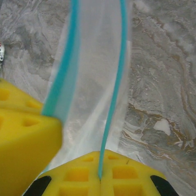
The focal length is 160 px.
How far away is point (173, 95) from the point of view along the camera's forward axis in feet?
0.666

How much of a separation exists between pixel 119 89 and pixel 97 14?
14.6 centimetres

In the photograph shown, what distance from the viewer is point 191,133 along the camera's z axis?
188mm

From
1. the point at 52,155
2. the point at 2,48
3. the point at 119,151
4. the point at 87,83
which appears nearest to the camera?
the point at 52,155

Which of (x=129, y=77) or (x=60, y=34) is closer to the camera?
(x=129, y=77)

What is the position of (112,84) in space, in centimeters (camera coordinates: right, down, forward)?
(2.4, -2.2, 26.0)

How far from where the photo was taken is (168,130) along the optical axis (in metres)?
0.202

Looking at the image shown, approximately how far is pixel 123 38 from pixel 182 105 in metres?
0.132

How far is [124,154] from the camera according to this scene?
0.228 m

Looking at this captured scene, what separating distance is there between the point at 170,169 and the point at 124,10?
0.236 meters

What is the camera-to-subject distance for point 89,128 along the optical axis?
0.854ft

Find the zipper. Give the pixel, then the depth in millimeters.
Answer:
(119,69), 251 millimeters

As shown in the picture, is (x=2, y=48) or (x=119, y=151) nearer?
(x=119, y=151)

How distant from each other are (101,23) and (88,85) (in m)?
0.112

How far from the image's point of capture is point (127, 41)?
0.245 m

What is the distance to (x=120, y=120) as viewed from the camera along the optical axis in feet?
0.777

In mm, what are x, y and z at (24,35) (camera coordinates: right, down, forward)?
(-178, -152, 386)

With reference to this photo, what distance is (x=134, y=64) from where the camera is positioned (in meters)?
0.234
